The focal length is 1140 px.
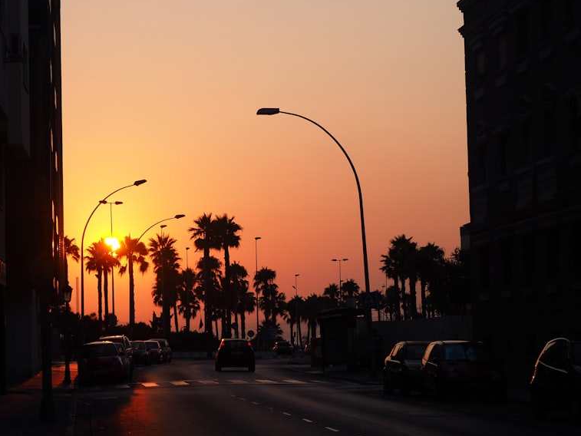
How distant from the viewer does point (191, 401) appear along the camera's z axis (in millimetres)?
30509

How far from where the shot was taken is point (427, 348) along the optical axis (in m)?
32.6

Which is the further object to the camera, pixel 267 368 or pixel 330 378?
pixel 267 368

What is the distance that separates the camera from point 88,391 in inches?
1544

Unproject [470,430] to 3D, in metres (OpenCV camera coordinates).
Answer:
(3.22, 3.79, 20.30)

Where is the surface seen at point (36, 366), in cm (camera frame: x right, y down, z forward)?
(-1303, 762, 5782)

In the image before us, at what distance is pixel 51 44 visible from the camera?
218 ft

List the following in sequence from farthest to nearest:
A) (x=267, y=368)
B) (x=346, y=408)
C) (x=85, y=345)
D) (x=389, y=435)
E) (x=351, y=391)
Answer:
(x=267, y=368) → (x=85, y=345) → (x=351, y=391) → (x=346, y=408) → (x=389, y=435)

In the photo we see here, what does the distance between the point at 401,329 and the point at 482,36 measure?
17.7 meters

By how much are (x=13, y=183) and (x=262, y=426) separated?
21938 millimetres

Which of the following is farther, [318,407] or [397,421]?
[318,407]

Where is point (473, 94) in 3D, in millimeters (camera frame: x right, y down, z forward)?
(6760, -4539, 42220)

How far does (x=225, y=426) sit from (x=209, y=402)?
26.4 ft

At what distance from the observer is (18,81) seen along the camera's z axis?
34099mm

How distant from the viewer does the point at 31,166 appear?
39777 millimetres

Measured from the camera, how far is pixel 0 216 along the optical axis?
37225 millimetres

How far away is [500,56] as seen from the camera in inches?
1563

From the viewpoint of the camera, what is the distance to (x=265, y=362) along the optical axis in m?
78.7

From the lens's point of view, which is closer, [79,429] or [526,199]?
[79,429]

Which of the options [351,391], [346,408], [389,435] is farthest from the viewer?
[351,391]

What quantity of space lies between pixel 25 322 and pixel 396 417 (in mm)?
32553

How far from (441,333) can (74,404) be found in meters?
18.8

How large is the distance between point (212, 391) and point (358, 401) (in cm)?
784
